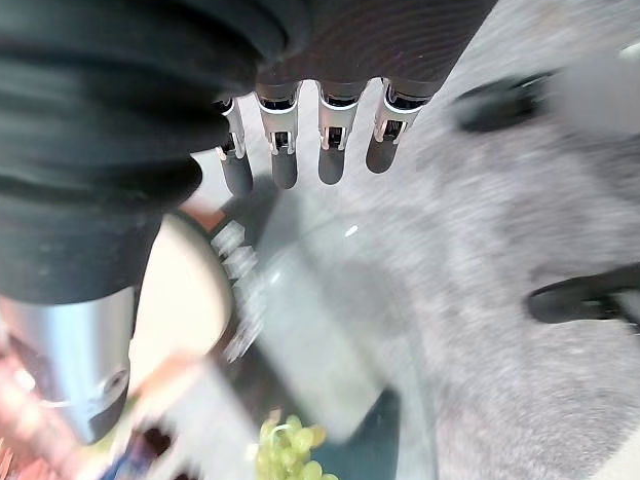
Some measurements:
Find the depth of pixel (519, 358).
The depth is 678 mm.

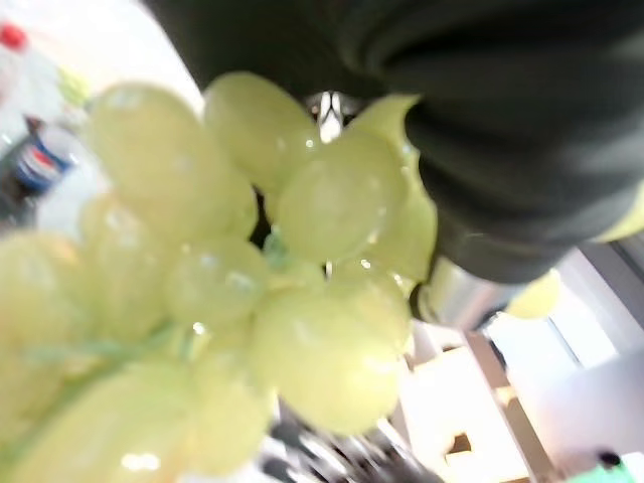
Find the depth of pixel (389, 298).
The depth is 96 mm.

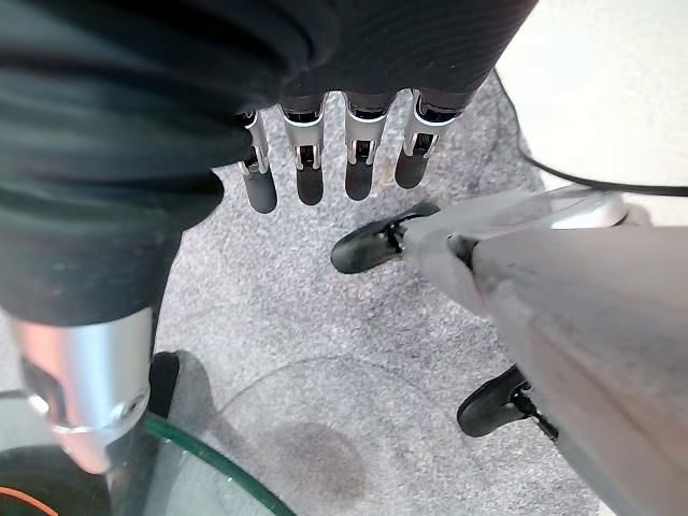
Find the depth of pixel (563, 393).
The depth is 102 mm.

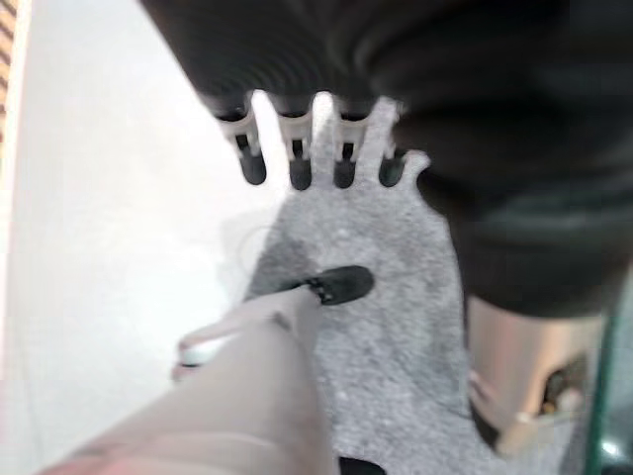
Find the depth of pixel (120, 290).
The depth is 659 mm.

